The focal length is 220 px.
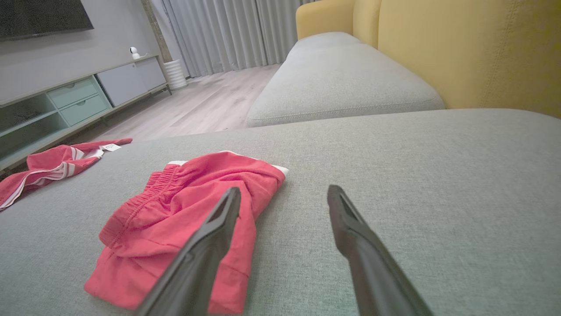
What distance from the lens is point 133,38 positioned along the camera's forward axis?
8.754 ft

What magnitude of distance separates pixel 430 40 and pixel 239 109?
4.692ft

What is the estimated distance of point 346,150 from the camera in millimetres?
300

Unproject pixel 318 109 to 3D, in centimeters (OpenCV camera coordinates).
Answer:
(10.2, -17.6, 57.8)

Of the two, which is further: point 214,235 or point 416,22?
point 416,22

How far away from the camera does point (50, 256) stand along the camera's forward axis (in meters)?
0.24

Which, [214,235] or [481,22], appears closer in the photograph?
[214,235]

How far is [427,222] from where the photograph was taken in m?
0.19

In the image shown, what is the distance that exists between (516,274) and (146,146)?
1.916ft

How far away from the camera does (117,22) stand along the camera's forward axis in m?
2.44

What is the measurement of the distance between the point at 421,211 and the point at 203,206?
0.20 m

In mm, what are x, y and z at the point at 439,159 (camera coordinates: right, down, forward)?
(190, -19, 255)

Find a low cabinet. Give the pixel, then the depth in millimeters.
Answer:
[66,105], 1666 millimeters

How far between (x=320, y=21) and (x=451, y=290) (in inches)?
111.65

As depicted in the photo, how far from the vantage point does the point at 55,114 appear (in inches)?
63.85

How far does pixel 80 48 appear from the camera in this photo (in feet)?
6.75

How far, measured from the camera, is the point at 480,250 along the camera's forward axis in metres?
0.16

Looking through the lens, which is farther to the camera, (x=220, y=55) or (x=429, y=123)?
(x=220, y=55)
